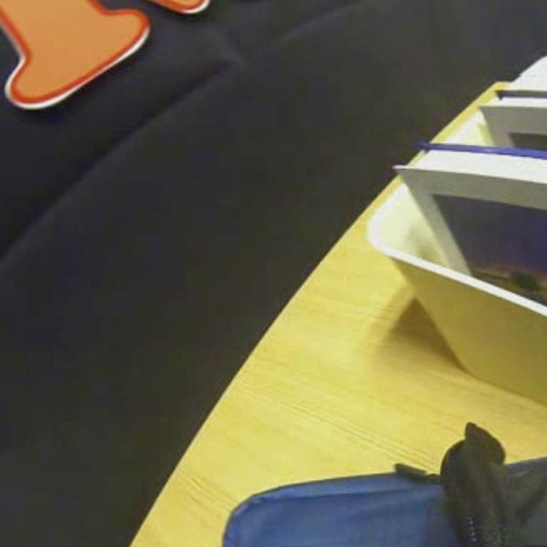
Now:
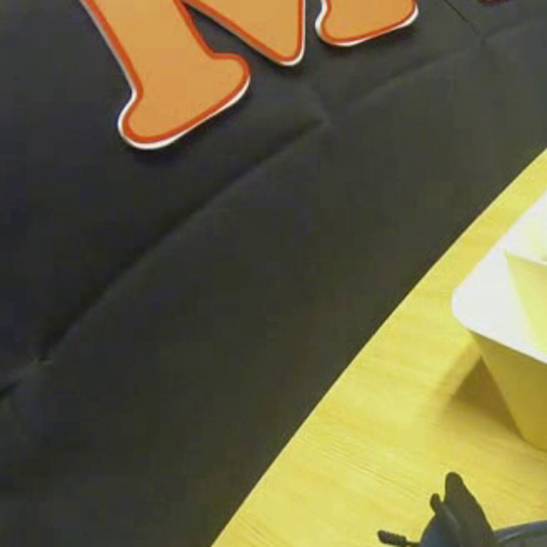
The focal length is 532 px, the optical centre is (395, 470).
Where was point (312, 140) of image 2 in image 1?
[223, 79]
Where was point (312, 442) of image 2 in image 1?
[248, 390]
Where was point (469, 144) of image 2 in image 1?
[402, 76]
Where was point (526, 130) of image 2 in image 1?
[468, 67]
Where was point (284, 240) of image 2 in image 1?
[198, 183]
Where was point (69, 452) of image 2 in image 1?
out of view
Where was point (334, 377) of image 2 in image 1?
[268, 321]
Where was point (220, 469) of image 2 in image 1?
[153, 425]
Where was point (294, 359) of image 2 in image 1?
[221, 305]
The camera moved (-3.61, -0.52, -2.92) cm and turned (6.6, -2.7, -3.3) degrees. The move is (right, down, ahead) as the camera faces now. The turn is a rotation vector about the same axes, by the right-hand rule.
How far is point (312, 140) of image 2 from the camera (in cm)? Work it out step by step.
In image 1: (223, 79)
Lens distortion: too large to triangulate
Depth by eye ≈ 41.7 cm
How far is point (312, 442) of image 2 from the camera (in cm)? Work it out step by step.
In image 1: (248, 390)
Lens distortion: too large to triangulate
Depth by eye ≈ 63.0 cm
